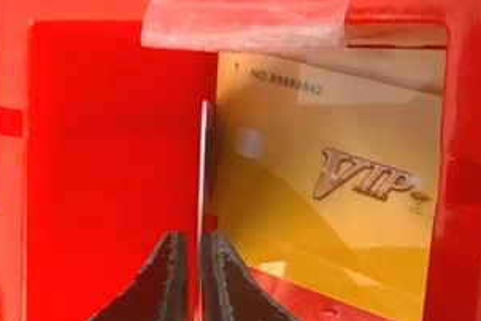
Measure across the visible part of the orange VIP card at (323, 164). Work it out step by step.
True size ≈ 6.5 cm
Edges: (306, 288), (336, 73)
Size in the image = √((336 - 306)² + (288 - 73)²) = 217 px
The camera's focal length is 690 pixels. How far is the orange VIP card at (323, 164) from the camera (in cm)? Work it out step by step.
Distance from the camera = focal length × true size / size in the image = 690 × 6.5 / 217 = 20.7 cm
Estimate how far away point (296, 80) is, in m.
0.20
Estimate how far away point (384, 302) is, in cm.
19.2
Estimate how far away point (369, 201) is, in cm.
19.2
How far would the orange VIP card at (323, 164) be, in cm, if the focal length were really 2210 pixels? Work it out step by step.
Distance from the camera = focal length × true size / size in the image = 2210 × 6.5 / 217 = 66.2 cm
